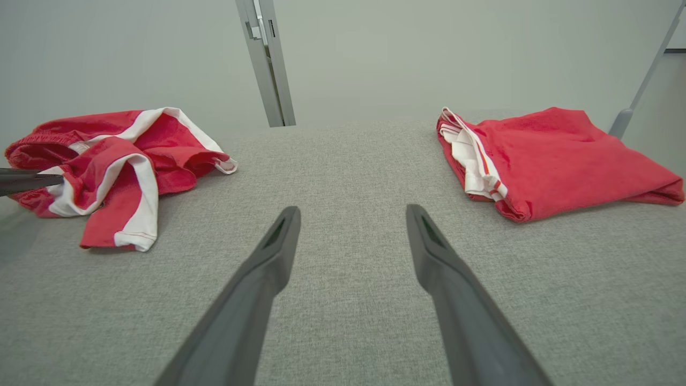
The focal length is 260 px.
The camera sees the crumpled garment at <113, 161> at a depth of 23.5 cm.
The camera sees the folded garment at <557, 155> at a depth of 25.6 cm.
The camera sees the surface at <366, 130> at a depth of 39.0 cm.
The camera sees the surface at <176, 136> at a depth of 35.5 cm.
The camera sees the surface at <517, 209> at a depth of 20.9 cm.
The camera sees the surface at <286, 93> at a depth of 69.8 cm.
